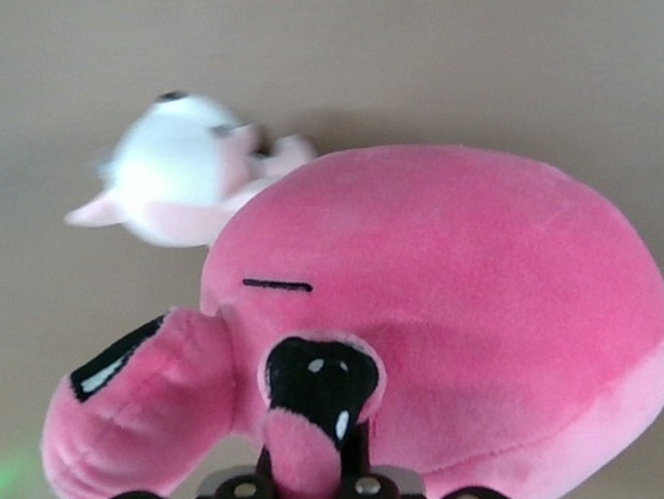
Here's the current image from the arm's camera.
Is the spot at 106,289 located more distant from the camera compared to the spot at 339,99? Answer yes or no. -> yes
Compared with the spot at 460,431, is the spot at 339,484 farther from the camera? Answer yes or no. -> no
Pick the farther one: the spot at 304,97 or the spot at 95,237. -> the spot at 95,237
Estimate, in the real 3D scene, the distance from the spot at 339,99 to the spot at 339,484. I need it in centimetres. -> 44.0 centimetres
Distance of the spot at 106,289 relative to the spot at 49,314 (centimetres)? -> 10.5 centimetres
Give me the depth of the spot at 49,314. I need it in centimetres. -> 74.6 centimetres
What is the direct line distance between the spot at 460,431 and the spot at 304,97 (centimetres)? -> 41.9 centimetres
